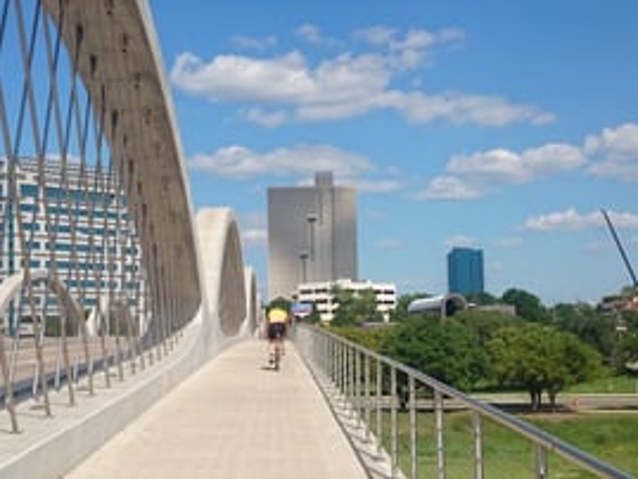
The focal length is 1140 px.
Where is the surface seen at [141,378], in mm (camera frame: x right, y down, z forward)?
(-2645, 2063, 16833)

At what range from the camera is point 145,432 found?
41.3 feet

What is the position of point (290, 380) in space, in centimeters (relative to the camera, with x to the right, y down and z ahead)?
(-57, 281, 2257)

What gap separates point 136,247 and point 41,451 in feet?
53.6

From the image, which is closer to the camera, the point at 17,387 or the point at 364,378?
the point at 364,378

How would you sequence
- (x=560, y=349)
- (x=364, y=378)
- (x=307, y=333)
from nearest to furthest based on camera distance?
(x=364, y=378)
(x=307, y=333)
(x=560, y=349)

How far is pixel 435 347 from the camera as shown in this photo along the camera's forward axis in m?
56.5

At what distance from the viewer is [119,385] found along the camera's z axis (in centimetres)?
1529

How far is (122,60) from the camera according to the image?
18614mm

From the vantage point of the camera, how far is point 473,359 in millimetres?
60137

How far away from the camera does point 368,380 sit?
12.2 m

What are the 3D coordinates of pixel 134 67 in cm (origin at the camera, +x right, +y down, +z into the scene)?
(-312, -289, 1919)

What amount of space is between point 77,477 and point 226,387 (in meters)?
11.5

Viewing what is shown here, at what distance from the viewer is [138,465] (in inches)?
386

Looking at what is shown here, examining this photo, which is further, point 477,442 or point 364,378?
point 364,378

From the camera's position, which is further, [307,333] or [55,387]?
[307,333]

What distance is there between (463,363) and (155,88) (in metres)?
40.9

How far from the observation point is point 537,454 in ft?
13.0

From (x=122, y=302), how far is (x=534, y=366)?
4779cm

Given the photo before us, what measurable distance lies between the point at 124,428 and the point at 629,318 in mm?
67379

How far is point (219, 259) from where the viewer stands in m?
38.2

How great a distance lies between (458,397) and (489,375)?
2383 inches

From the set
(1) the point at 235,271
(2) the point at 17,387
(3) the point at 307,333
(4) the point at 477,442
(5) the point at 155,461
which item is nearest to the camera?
(4) the point at 477,442
